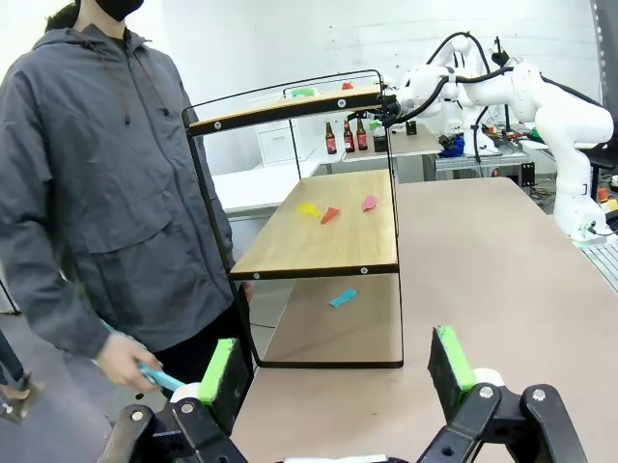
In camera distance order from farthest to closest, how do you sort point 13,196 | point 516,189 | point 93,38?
point 516,189 > point 93,38 > point 13,196

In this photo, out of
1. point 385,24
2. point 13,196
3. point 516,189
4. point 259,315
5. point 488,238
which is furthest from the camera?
point 385,24

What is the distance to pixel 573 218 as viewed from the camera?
2.718ft

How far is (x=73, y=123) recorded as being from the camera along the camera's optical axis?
431 millimetres

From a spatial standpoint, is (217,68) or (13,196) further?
(217,68)

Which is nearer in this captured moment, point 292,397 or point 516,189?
point 292,397

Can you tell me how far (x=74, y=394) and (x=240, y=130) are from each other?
214.3 centimetres

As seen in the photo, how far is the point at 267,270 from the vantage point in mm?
402

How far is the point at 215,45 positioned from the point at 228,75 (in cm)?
27.0

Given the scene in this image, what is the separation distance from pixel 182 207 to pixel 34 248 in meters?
0.28

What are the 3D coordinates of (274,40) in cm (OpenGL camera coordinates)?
(-34.5, 181.7, -286.8)

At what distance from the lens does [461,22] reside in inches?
100.80

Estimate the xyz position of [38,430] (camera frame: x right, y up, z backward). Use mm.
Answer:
(-1494, -1049, -1267)

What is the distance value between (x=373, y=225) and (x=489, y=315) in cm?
23.4

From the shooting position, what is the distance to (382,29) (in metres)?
2.71

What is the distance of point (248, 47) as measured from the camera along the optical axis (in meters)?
2.80

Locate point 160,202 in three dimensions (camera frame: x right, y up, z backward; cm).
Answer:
(-26.1, 6.3, -56.6)

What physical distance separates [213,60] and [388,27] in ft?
5.14

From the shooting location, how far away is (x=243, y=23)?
106.03 inches

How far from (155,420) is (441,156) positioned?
7.199ft

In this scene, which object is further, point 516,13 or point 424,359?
point 516,13

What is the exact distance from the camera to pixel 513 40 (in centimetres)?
252.3

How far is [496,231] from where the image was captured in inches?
28.33
